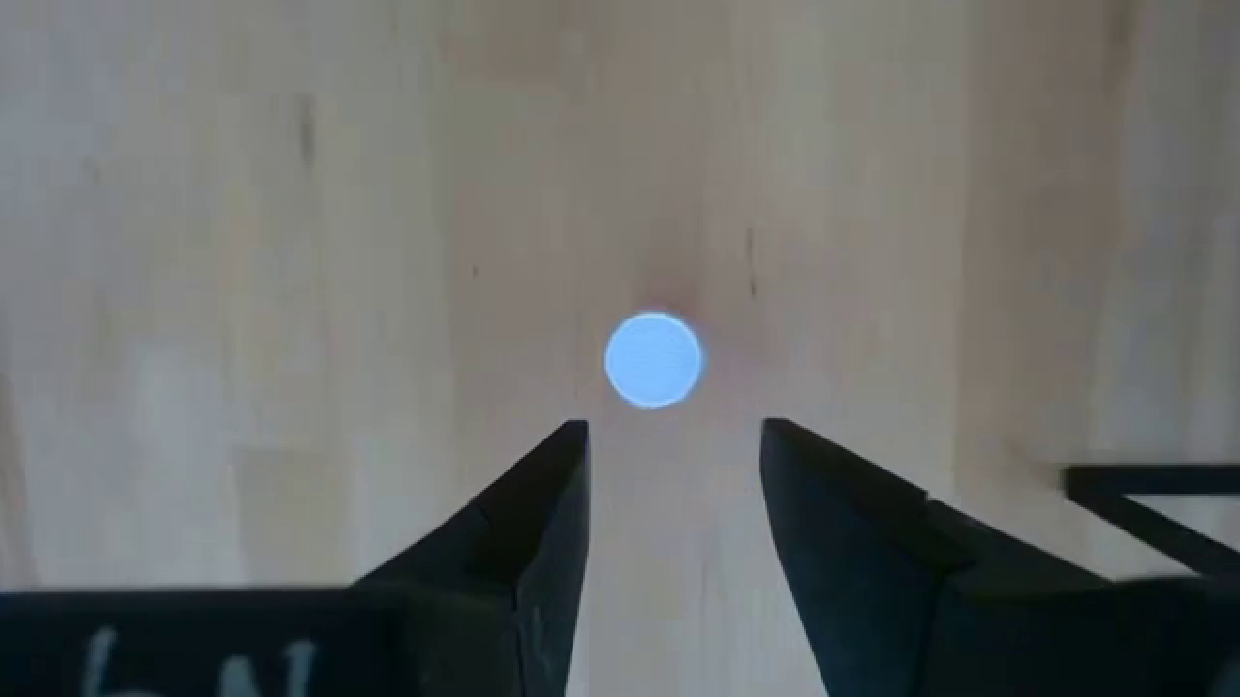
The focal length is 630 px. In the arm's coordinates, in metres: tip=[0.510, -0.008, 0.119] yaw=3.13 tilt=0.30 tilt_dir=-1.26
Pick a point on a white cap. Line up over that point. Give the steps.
White cap: at (653, 363)
Going straight down, the gripper lands at: (681, 394)
Error right in the picture ~ -0.007 m
Error up in the picture ~ 0.009 m
Picture right, in the arm's axes = (cos(yaw), sin(yaw)) = (cos(3.13), sin(3.13)) = (-1.000, 0.012)
Picture up, in the arm's axes = (-sin(yaw), cos(yaw)) = (-0.012, -1.000)
Move = error right * picture right + error up * picture up = -0.007 * (-1.000, 0.012) + 0.009 * (-0.012, -1.000) = (0.007, -0.009) m
Goal = tip + move = (0.510, -0.008) + (0.007, -0.009) = (0.517, -0.017) m
Distance to move = sqrt(0.007**2 + (-0.009)**2) = 0.011 m
Lined up to begin with (within 0.02 m)? 0.011 < 0.02, so yes
